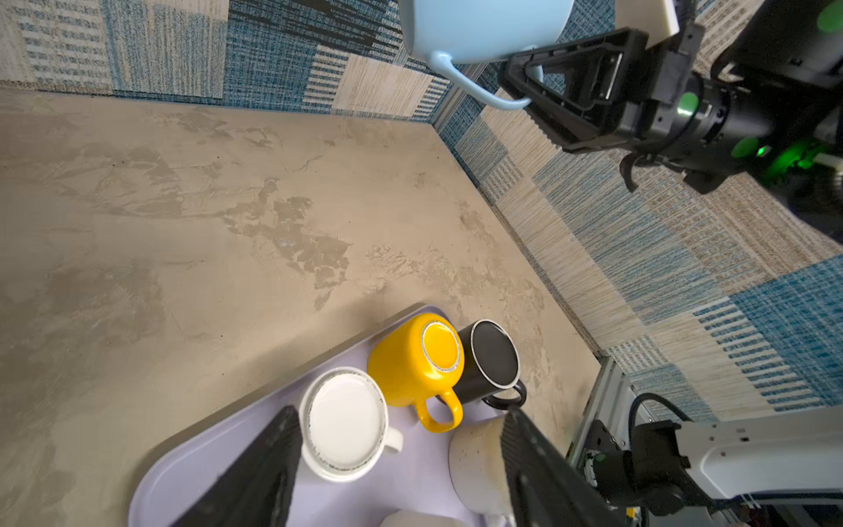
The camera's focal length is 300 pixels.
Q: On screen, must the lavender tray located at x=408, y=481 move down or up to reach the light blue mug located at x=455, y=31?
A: Up
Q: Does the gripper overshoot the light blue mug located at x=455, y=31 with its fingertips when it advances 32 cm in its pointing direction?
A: Yes
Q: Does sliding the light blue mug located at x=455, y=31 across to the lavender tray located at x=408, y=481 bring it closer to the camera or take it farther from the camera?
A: Farther
